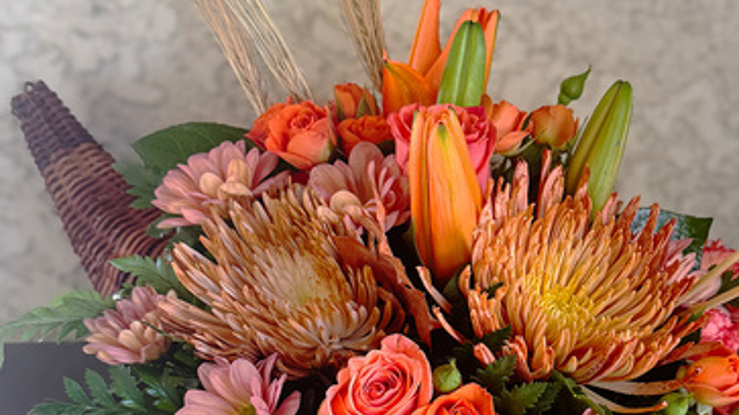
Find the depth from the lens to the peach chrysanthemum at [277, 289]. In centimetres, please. The camera is 54.7 cm from the peach chrysanthemum at [277, 289].
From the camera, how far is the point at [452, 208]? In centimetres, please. 53.1 cm or so.
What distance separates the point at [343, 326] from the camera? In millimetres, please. That's 546 mm.
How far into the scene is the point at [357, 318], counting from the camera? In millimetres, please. Roughly 545 mm from the viewpoint.
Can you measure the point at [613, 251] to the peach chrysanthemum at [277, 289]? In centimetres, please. About 13.9 cm apart.
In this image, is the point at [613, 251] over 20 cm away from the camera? yes
